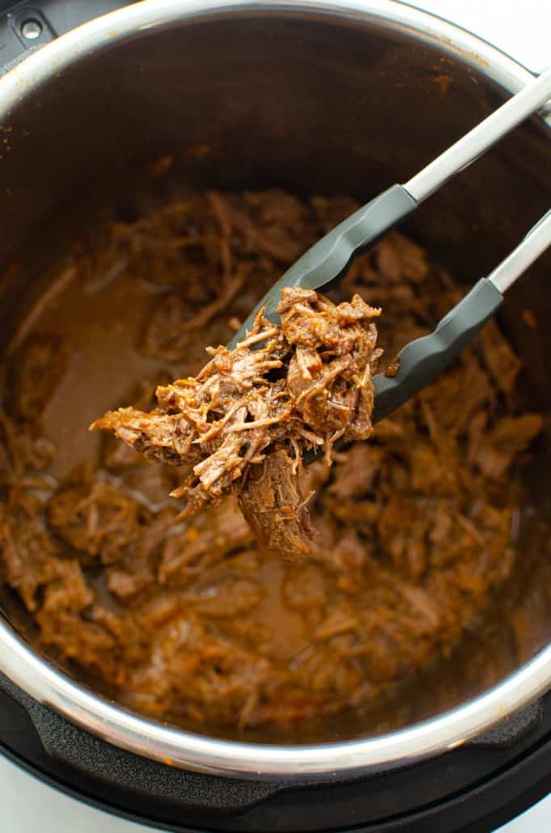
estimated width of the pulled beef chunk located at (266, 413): 7.6 cm.
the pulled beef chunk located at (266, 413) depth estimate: 42.7 cm.
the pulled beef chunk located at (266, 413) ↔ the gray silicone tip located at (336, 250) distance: 6.3 cm.
